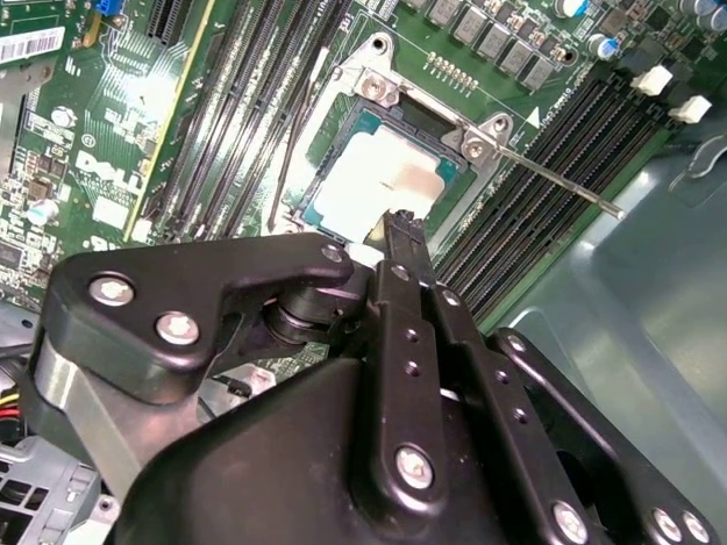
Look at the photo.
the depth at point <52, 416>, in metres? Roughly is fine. 0.08 m
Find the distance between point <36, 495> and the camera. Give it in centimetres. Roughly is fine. 22 cm
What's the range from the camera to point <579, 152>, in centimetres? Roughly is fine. 19 cm
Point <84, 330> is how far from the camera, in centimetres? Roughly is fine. 6 cm
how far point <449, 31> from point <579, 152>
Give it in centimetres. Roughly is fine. 7 cm
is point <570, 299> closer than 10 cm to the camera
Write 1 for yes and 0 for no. 0
